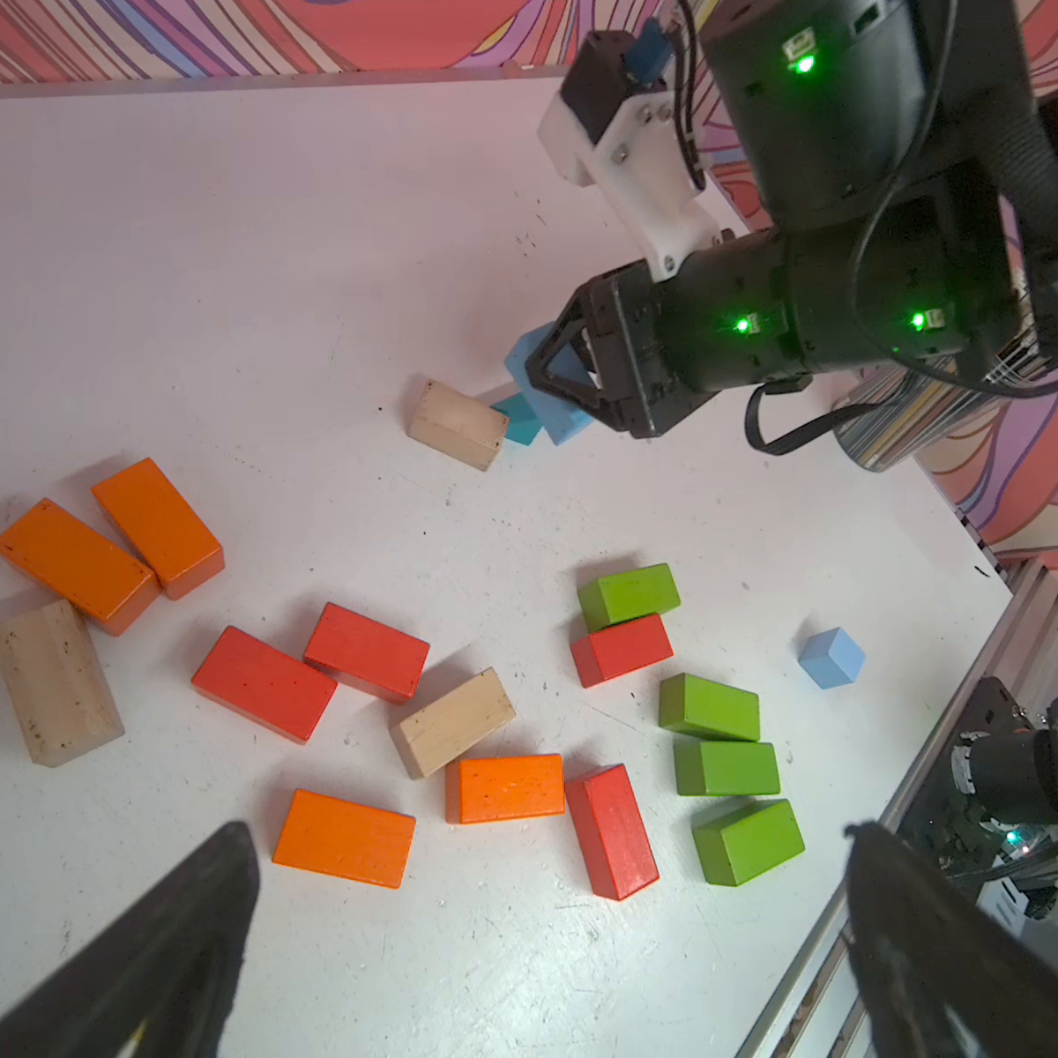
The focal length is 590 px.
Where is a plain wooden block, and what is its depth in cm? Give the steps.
Pixel: (42, 644)
Opposite edges: (29, 613), (81, 754)
Size in pixels = √((81 − 29)² + (754 − 613)²) = 150 px
True size ≈ 6.2 cm
Depth = focal length × true size / size in pixels = 590 × 6.2 / 150 = 24.4 cm
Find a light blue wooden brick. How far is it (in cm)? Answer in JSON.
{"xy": [830, 655], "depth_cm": 44.1}
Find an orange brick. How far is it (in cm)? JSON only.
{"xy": [55, 548], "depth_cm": 27.1}
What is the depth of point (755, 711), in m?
0.393
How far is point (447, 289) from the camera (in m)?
0.464
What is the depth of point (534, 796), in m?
0.314
